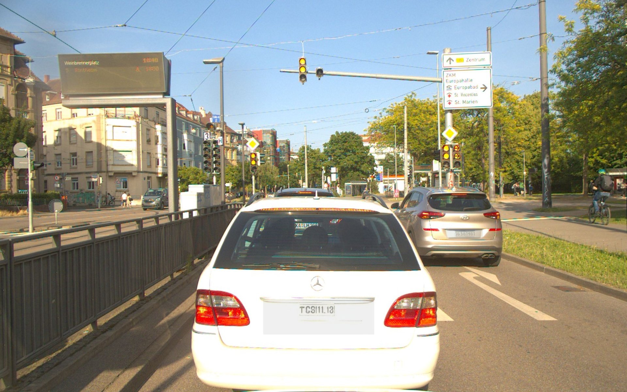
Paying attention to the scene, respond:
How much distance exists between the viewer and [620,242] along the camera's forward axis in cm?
1292

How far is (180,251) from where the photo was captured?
27.2 feet

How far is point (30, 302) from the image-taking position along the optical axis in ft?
12.4

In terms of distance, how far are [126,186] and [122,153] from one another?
5.34 m

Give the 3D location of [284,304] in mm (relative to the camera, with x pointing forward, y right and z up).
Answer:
(3266, -211, -660)

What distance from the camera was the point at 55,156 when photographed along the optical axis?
3044 inches

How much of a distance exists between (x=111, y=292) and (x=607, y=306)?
21.0 feet

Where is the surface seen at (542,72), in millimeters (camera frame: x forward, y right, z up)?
(29925, 12713, 6500)

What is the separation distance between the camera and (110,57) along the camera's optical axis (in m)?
8.34

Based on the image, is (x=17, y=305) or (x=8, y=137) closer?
(x=17, y=305)

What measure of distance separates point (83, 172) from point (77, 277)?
76.8 m

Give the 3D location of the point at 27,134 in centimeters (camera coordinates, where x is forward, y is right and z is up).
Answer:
(4100, -2266, 434)

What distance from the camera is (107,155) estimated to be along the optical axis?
7304cm

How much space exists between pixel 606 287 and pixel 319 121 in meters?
50.9

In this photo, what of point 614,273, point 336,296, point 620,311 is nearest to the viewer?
point 336,296

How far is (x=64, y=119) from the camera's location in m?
76.7

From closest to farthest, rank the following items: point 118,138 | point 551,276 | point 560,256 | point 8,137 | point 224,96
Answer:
point 551,276, point 560,256, point 224,96, point 8,137, point 118,138

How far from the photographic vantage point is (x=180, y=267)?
8.22m

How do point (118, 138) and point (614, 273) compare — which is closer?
point (614, 273)

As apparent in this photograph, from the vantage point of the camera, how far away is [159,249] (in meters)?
7.10

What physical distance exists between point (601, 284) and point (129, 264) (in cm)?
717

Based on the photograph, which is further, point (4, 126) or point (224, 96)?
point (4, 126)

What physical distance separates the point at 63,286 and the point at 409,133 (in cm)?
6623
